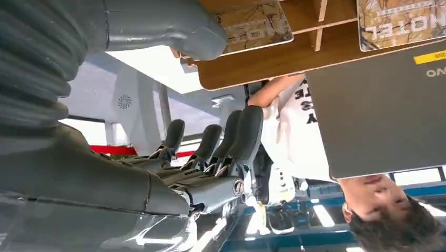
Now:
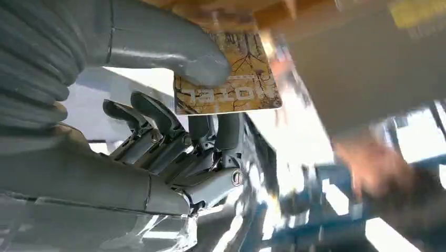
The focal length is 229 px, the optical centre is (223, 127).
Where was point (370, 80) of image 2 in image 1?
[384, 125]
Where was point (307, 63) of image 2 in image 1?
[324, 95]
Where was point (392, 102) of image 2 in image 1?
[403, 152]
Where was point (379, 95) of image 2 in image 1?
[391, 142]
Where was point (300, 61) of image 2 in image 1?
[316, 91]
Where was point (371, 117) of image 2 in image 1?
[379, 163]
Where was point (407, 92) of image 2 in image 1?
[420, 145]
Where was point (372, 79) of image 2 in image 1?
[387, 124]
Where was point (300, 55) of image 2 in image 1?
[317, 86]
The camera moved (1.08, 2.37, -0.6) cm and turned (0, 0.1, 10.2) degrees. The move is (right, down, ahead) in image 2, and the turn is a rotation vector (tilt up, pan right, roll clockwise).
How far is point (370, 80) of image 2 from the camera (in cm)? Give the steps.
In image 1: (384, 125)
Lens distortion: small
Without the rotation = (384, 125) rotated by (0, -0.1, -10.2) degrees = (381, 97)
Shift in y = 97 - 80 = 17 px
Pixels from centre = 97 - 127 = -30 px
Depth = (focal length * move down - pixels from centre * move ahead) / shift = (229 * 2.37 - (-30) * (-0.6)) / 17 = (542.73 - 18) / 17 = 524.73 / 17 = 30.9 cm
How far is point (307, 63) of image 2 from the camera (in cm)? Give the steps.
In image 1: (324, 95)
Lens distortion: small
Without the rotation = (324, 95) rotated by (0, -0.1, -10.2) degrees = (316, 78)
Shift in y = 78 - 63 = 15 px
Pixels from centre = 78 - 127 = -49 px
Depth = (focal length * move down - pixels from centre * move ahead) / shift = (229 * 2.37 - (-49) * (-0.6)) / 15 = (542.73 - 29.4) / 15 = 513.33 / 15 = 34.2 cm
